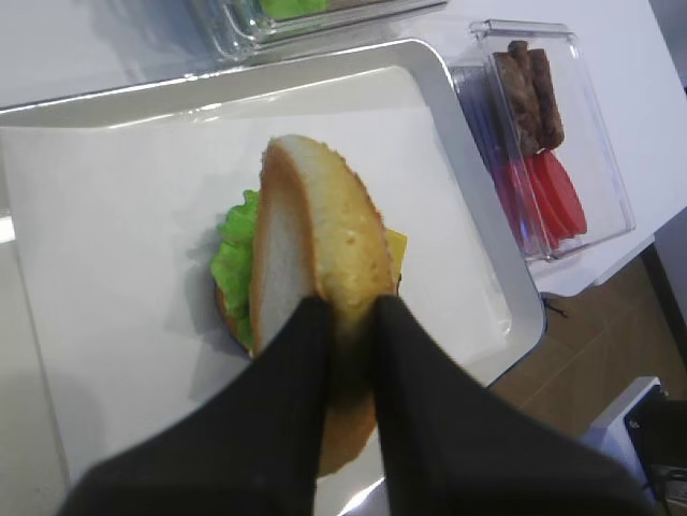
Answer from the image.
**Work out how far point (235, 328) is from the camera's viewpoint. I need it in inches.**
About 11.0 inches from the camera.

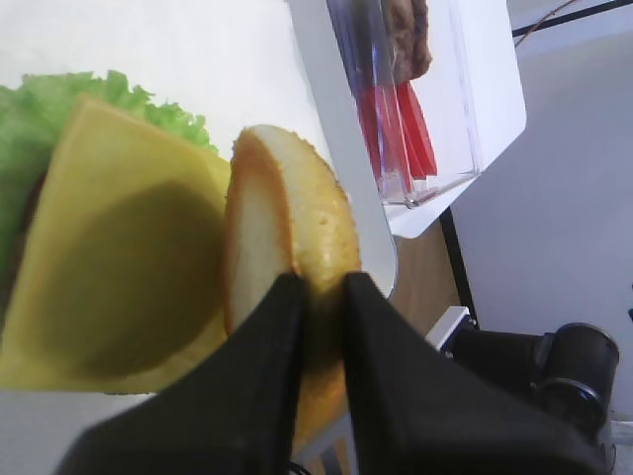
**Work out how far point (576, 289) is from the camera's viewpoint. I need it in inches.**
About 70.6 inches from the camera.

